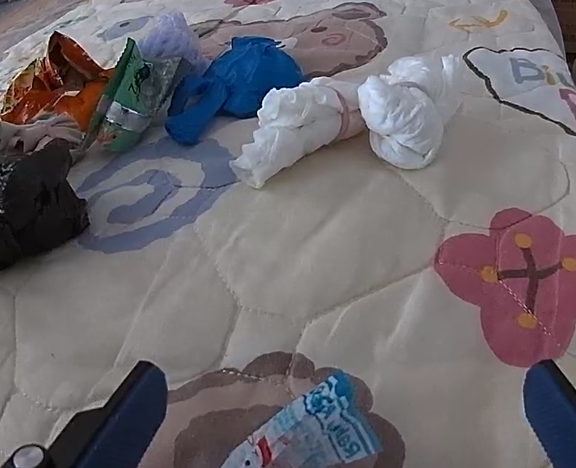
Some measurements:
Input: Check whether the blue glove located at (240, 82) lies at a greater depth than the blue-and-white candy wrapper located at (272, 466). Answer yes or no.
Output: yes
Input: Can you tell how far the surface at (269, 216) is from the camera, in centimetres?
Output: 20.1 cm
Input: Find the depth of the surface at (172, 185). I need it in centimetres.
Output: 23.6 cm
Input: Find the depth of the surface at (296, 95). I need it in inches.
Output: 8.2 in
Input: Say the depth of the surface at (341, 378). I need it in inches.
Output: 4.7 in
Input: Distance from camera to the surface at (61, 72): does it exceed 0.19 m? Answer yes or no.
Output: yes
